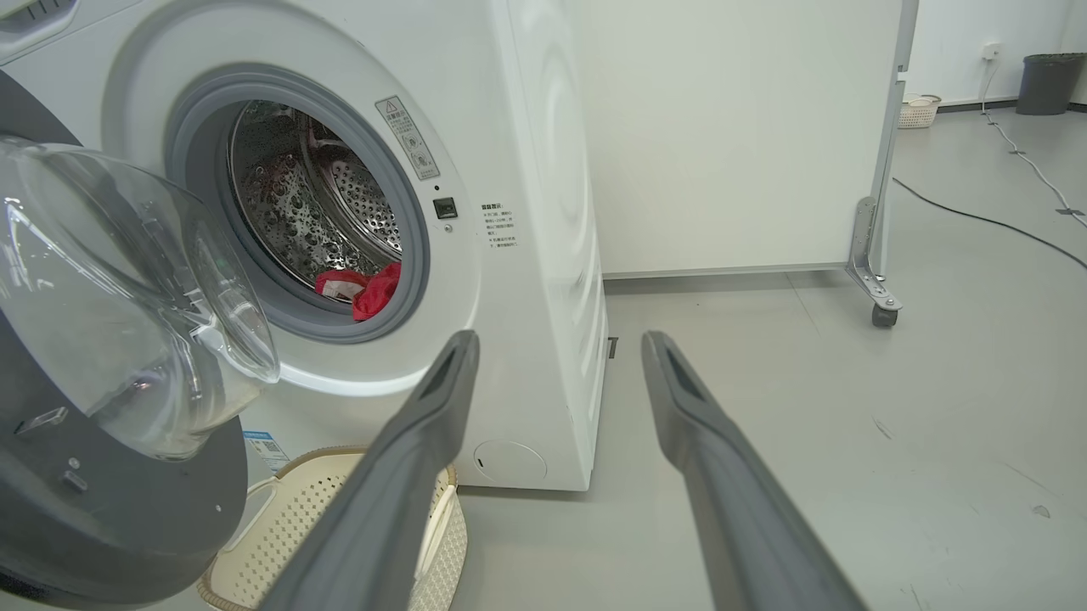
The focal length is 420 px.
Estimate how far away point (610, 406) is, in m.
0.82
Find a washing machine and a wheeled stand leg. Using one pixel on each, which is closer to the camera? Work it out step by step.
Washing machine: at (363, 128), depth ≈ 40.0 cm
Wheeled stand leg: at (858, 268), depth ≈ 96.5 cm
Depths: 40.0 < 96.5
Closer: washing machine
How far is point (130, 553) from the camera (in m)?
0.24
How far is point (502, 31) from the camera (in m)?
0.34
